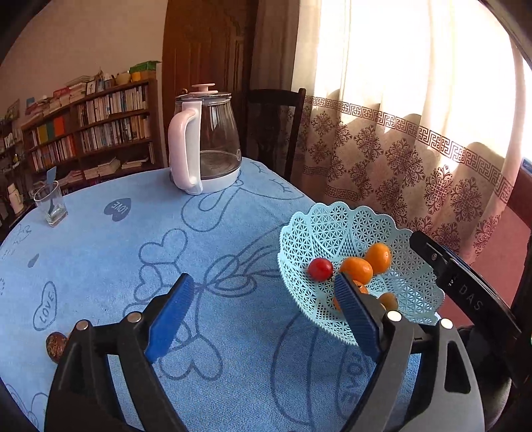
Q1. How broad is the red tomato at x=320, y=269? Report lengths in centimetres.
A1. 2.8 cm

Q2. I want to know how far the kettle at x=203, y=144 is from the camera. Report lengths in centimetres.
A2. 34.3 cm

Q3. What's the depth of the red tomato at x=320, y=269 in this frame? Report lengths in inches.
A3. 8.9 in

